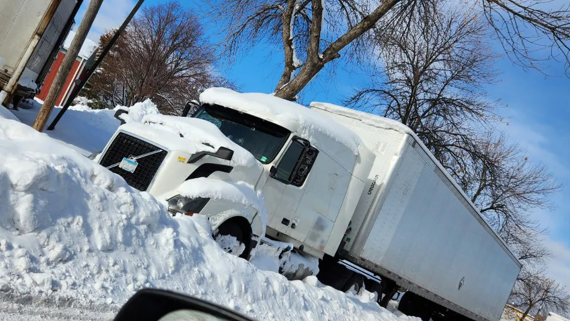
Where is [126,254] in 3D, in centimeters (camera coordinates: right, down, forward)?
(-175, 104, 587)

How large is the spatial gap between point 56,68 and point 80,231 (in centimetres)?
4044

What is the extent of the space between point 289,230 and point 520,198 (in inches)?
1205

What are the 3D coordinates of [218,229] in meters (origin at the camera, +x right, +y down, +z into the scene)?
(-0.96, 1.00, 7.76)

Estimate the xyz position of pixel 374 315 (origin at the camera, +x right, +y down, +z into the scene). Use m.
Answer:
(1.73, 3.02, 10.53)

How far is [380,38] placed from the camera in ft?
63.1

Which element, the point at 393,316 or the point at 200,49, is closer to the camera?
the point at 393,316

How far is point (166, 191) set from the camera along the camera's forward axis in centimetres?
756

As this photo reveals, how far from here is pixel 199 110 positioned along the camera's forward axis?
978cm

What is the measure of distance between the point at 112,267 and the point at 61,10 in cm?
1085

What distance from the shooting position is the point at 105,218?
5.87 m

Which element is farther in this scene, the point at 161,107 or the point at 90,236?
the point at 161,107

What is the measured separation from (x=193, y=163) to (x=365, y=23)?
9950 mm

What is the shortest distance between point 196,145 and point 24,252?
346 centimetres

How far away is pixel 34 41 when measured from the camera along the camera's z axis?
1279cm

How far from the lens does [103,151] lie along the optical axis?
7988mm

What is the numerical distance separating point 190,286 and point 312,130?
14.1 ft

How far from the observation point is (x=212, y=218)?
761 centimetres

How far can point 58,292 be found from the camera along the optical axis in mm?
4709

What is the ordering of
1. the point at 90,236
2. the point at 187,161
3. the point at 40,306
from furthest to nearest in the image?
the point at 187,161, the point at 90,236, the point at 40,306

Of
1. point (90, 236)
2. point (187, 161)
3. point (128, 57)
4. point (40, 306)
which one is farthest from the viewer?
point (128, 57)

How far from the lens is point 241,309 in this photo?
679cm

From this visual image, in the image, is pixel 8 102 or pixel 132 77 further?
pixel 132 77
